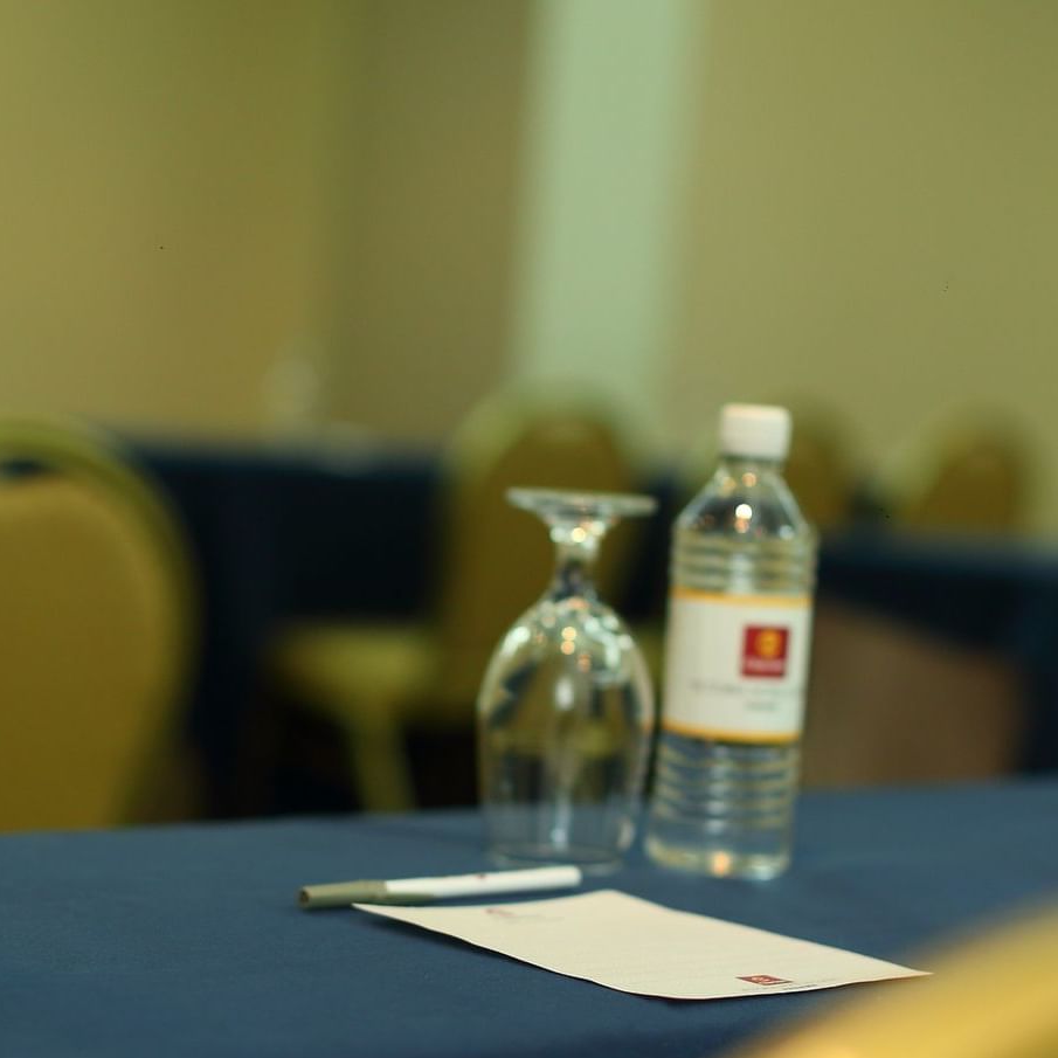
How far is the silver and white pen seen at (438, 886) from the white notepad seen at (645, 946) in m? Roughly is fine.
about 0.1 meters
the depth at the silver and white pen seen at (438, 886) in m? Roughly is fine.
about 1.5 meters
